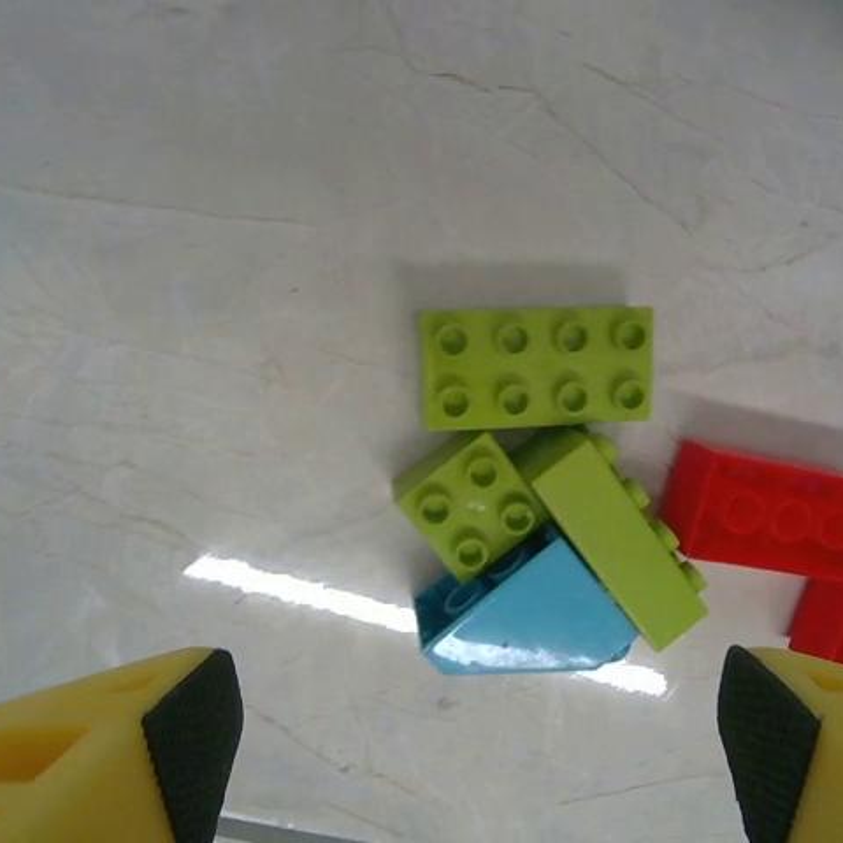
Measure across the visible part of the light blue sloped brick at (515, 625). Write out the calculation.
Real size ≈ 4.9 cm
Endpoints: (435, 666), (599, 583)
Size in pixels = √((599 - 435)² + (666 - 583)²) = 184 px
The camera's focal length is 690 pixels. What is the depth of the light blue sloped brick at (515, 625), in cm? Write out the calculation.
Distance from the camera = focal length · real size / size in pixels = 690 · 4.9 / 184 = 18.4 cm
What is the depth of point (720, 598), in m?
0.228
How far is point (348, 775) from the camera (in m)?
0.218
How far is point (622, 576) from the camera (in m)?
0.186
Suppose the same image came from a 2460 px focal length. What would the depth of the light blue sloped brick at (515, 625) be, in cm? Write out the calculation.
Distance from the camera = focal length · real size / size in pixels = 2460 · 4.9 / 184 = 65.5 cm
